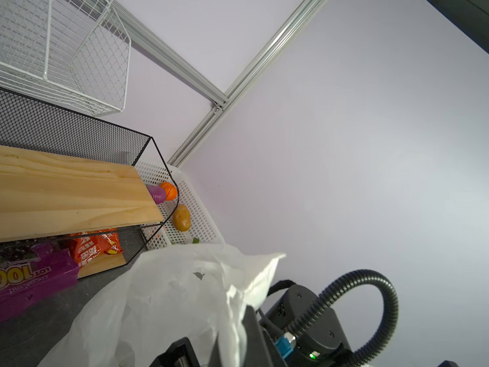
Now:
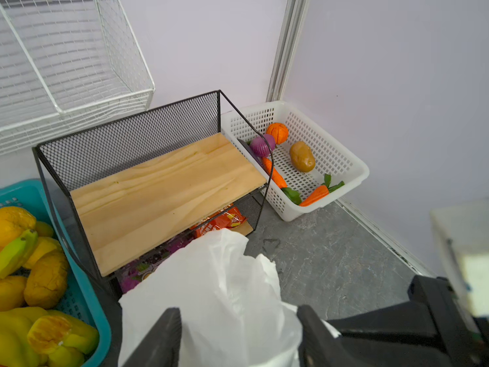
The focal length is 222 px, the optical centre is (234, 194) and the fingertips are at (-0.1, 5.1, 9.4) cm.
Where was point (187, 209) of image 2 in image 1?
[92, 214]
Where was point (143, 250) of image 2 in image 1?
[34, 234]
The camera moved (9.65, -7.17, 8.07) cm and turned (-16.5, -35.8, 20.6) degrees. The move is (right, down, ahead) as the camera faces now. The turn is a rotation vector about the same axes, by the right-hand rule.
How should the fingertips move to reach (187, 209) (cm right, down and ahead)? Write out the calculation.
In image 1: (92, 214)
Lens distortion: small
Corrected for the turn = (92, 214) rotated by (16.5, 35.8, -20.6) degrees = (247, 169)
Shift in x = 247 - 187 = 60 px
Pixels from centre = 247 - 234 = 13 px
Depth = (focal length · move right - pixels from centre · move ahead) / shift = (222 · 9.65 - 13 · 8.07) / 60 = (2142.3 - 104.91) / 60 = 2037.39 / 60 = 34.0 cm
Right of the camera ≈ -7.1 cm
Down from the camera ≈ 2.1 cm
From the fingertips = (right, down, depth) - fingertips = (-7.1, 2.1, 34.0) - (-0.1, 5.1, 9.4) = (-7.0, -3.0, 24.6) cm
Would closing now pinch that exact spot? no
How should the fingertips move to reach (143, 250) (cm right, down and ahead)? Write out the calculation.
In image 1: (34, 234)
Lens distortion: small
Corrected for the turn = (34, 234) rotated by (16.5, 35.8, -20.6) degrees = (219, 196)
Shift in x = 219 - 143 = 76 px
Pixels from centre = 219 - 234 = -15 px
Depth = (focal length · move right - pixels from centre · move ahead) / shift = (222 · 9.65 - (-15) · 8.07) / 76 = (2142.3 - (-121.05)) / 76 = 2263.35 / 76 = 29.8 cm
Right of the camera ≈ -12.2 cm
Down from the camera ≈ 7.1 cm
From the fingertips = (right, down, depth) - fingertips = (-12.2, 7.1, 29.8) - (-0.1, 5.1, 9.4) = (-12.1, 2.0, 20.4) cm
Would closing now pinch that exact spot? no
